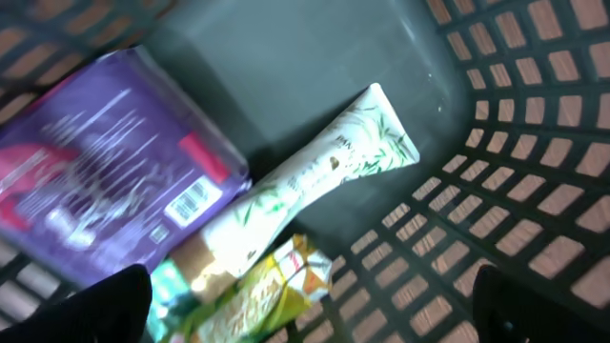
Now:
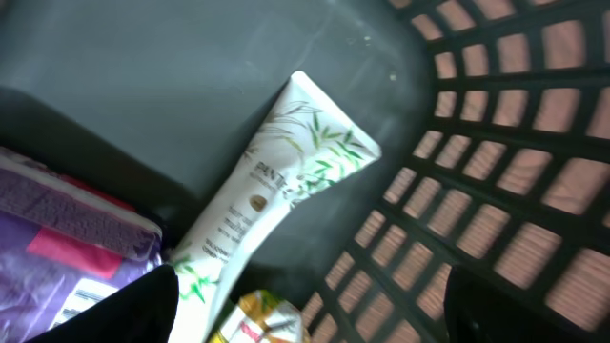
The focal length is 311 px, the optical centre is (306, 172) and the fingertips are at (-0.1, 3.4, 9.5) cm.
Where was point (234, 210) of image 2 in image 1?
[316, 162]
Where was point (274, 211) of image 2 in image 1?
[336, 177]
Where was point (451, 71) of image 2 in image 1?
[485, 115]
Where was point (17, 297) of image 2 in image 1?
[159, 175]
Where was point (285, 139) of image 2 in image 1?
[361, 125]
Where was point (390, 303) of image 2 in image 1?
[407, 264]
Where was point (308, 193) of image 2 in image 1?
[359, 174]
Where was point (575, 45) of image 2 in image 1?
[579, 112]
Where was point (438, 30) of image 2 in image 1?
[484, 83]
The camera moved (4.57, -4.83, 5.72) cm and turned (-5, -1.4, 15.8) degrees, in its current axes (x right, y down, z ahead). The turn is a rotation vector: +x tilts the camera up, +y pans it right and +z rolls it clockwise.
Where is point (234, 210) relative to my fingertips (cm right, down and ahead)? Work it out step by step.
In image 1: (316, 162)
Lens distortion: small
Corrected for the turn = (316, 162) rotated by (5, 1.4, -15.8) degrees = (317, 132)
Disparity in x = 317 - 234 = 83 px
Pixels from centre = 317 - 306 = 11 px
Depth = (focal length × move right - pixels from centre × move ahead) / disparity = (311 × 4.57 - 11 × 5.72) / 83 = (1421.27 - 62.92) / 83 = 1358.35 / 83 = 16.4 cm
Right of the camera = (x - centre x) × depth / focal length = (234 - 306) × 16.4 / 311 = -3.8 cm
Down from the camera = (y - centre y) × depth / focal length = (210 - 172) × 16.4 / 311 = 2.0 cm
Offset = (right, down, depth) - fingertips = (-3.8, 2.0, 16.4) - (-0.1, 3.4, 9.5) = (-3.7, -1.4, 6.9) cm
Would closing now pinch that exact spot? no
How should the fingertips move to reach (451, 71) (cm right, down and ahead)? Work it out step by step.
In image 1: (485, 115)
Lens distortion: small
Corrected for the turn = (485, 115) rotated by (5, 1.4, -15.8) degrees = (473, 36)
Disparity in y = 36 - 71 = -35 px
Pixels from centre = 36 - 172 = -136 px
Depth = (focal length × move down - pixels from centre × move ahead) / disparity = (311 × (-4.83) - (-136) × 5.72) / (-35) = (-1502.13 - (-777.92)) / (-35) = -724.21 / (-35) = 20.7 cm
Right of the camera = (x - centre x) × depth / focal length = (451 - 306) × 20.7 / 311 = 9.7 cm
Down from the camera = (y - centre y) × depth / focal length = (71 - 172) × 20.7 / 311 = -6.7 cm
Offset = (right, down, depth) - fingertips = (9.7, -6.7, 20.7) - (-0.1, 3.4, 9.5) = (9.8, -10.1, 11.2) cm
Would closing now pinch that exact spot? no
